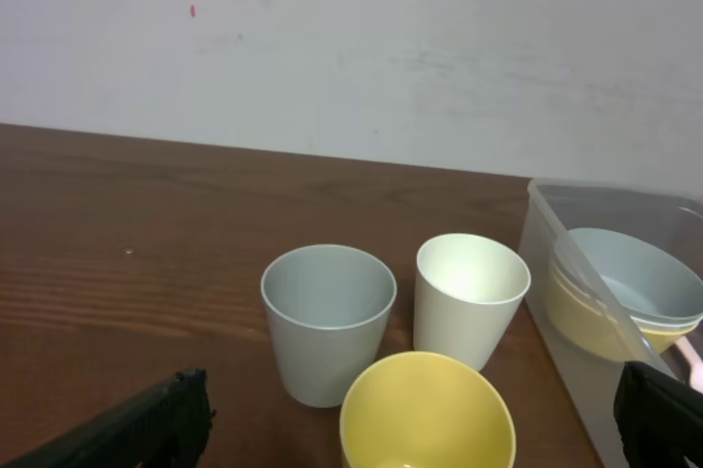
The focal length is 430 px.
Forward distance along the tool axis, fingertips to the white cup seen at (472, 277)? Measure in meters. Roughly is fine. 0.21 m.
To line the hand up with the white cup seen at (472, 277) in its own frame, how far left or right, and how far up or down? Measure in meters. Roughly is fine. 0.05 m right and 0.10 m down.
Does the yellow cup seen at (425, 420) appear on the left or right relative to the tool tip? Right.
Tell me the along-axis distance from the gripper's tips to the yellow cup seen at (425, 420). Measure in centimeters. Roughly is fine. 9 cm.
